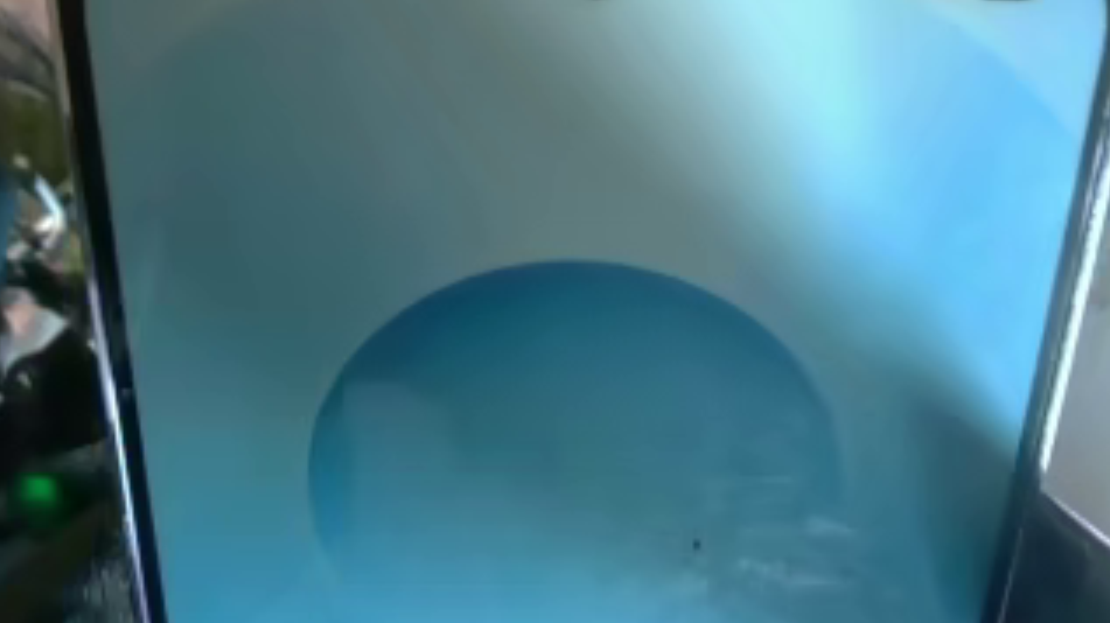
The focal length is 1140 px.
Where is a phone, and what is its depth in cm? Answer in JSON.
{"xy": [593, 169], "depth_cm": 8.3}
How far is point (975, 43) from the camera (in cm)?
7.9
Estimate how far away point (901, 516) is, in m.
0.09
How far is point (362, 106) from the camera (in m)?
0.08
